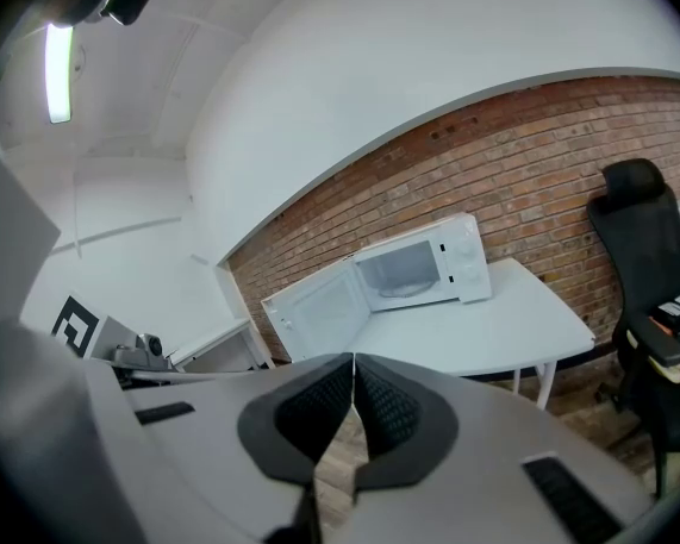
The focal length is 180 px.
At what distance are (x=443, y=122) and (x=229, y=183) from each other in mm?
1625

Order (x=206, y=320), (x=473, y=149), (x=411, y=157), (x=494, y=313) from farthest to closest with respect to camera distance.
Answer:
(x=206, y=320) → (x=411, y=157) → (x=473, y=149) → (x=494, y=313)

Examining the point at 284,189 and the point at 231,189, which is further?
the point at 231,189

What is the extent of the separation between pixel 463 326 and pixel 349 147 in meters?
0.83

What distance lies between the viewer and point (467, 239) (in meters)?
0.42

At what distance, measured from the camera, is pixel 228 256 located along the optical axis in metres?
1.89

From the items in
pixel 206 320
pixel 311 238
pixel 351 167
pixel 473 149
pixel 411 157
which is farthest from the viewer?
pixel 206 320

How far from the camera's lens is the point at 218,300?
2128 mm

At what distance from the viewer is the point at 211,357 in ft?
6.21

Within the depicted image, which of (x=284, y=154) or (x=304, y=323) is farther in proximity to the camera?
(x=284, y=154)

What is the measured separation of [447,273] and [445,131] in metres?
0.64

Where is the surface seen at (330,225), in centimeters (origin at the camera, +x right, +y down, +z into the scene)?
(-6.0, -28.5, 108.4)

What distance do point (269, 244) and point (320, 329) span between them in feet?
3.97

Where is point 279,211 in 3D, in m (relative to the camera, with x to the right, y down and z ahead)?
(-0.421, -0.414, 1.174)

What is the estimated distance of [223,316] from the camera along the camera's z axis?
2154 millimetres

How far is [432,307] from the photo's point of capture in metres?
0.56

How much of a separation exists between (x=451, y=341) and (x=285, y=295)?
0.42 m

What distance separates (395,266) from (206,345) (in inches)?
76.89

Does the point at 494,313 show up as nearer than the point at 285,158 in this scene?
Yes

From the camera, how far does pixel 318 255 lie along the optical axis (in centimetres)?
121.5

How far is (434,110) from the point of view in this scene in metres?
0.49

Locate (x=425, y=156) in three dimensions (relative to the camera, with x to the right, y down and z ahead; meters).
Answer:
(0.384, -0.522, 0.673)

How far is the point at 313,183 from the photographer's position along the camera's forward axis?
0.94m
